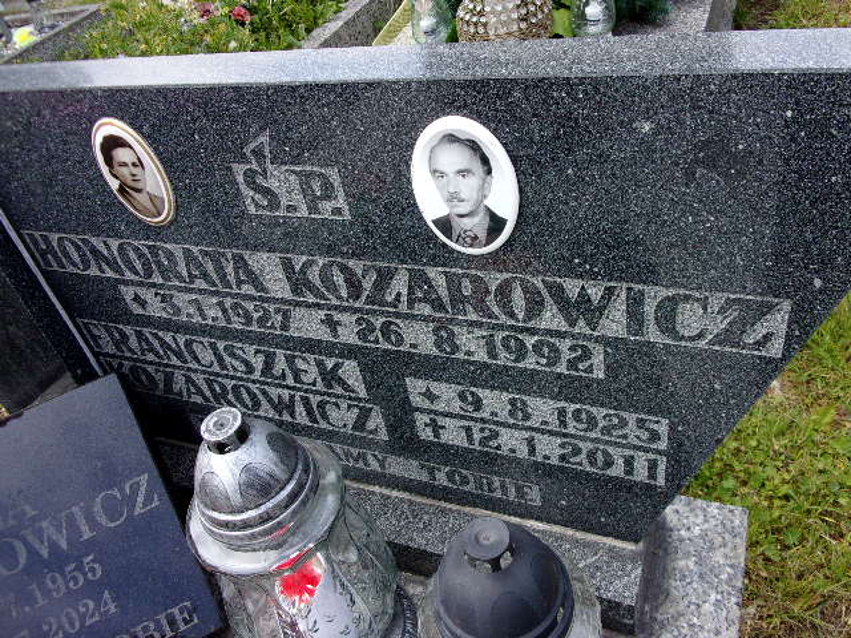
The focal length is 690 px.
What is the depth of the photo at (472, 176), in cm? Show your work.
Edge pixels: (465, 117), (465, 253)
Real span ≈ 10.6 cm
Span in pixels = 253 − 117 = 136 px
Depth = focal length × real span / span in pixels = 690 × 10.6 / 136 = 53.8 cm
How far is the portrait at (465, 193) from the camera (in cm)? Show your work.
Edge pixels: (464, 116), (464, 253)
Real span ≈ 10.7 cm
Span in pixels = 253 − 116 = 137 px
Depth = focal length × real span / span in pixels = 690 × 10.7 / 137 = 53.9 cm
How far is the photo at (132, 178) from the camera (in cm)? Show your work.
Edge pixels: (100, 118), (166, 224)
Real span ≈ 11.9 cm
Span in pixels = √((166 − 100)² + (224 − 118)²) = 125 px
Depth = focal length × real span / span in pixels = 690 × 11.9 / 125 = 65.7 cm
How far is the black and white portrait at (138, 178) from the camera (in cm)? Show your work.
Edge pixels: (100, 118), (166, 224)
Real span ≈ 11.9 cm
Span in pixels = √((166 − 100)² + (224 − 118)²) = 125 px
Depth = focal length × real span / span in pixels = 690 × 11.9 / 125 = 65.7 cm
